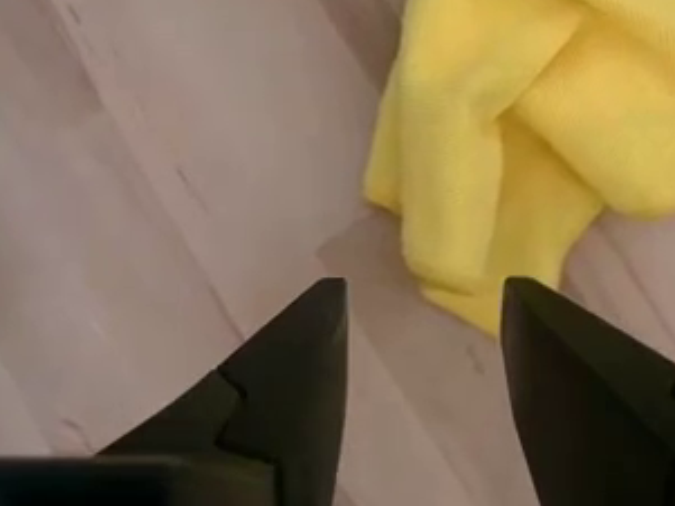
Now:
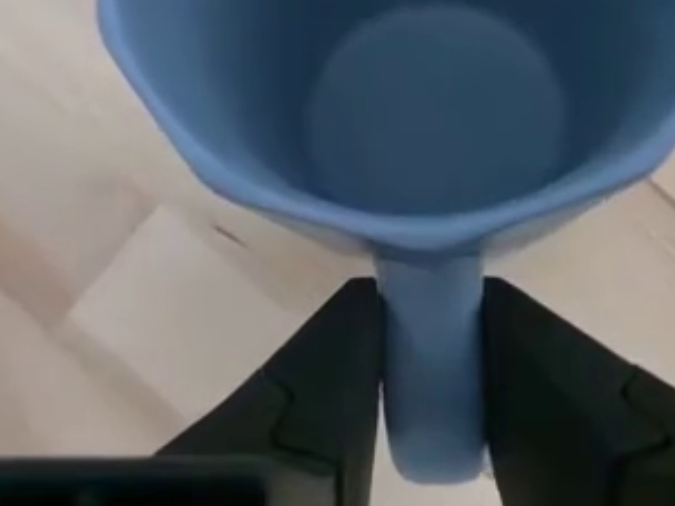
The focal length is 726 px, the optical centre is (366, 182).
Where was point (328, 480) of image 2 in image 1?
on the gripper
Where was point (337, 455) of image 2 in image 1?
on the gripper
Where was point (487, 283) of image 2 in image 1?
on the gripper
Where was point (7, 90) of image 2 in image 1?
out of view
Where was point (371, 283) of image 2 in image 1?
on the gripper
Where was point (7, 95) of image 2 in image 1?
out of view
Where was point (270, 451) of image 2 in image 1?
on the gripper
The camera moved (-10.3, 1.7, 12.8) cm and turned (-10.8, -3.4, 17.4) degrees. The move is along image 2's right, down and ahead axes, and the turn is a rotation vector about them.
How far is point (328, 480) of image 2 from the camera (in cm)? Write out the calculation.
In image 1: it moves with the camera, so can't triangulate
Estimated depth ≈ 5.7 cm
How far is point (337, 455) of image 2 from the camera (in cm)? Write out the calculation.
In image 1: it moves with the camera, so can't triangulate
Estimated depth ≈ 6.0 cm
